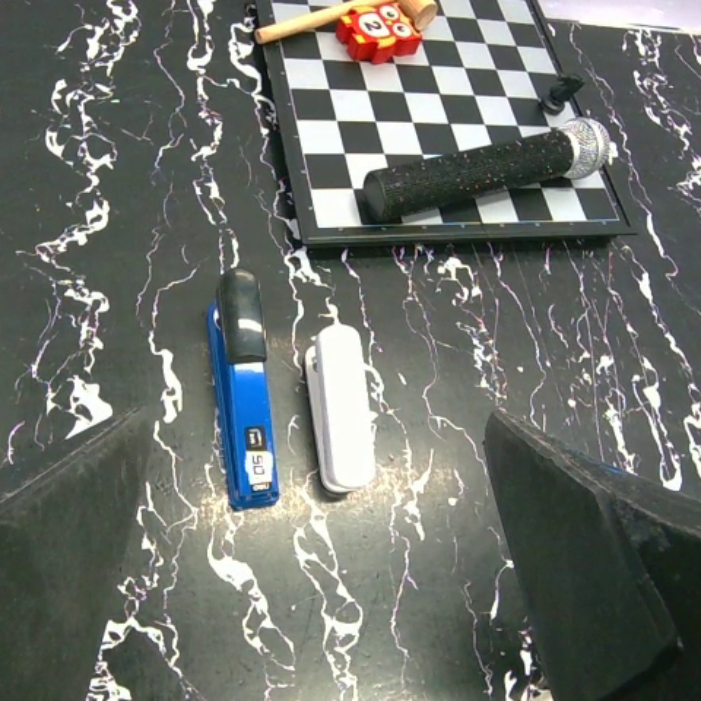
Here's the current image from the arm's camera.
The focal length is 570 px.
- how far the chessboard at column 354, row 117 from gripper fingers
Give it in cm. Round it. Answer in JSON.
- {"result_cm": 41}
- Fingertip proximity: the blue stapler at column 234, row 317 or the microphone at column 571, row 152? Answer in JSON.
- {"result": "blue stapler"}
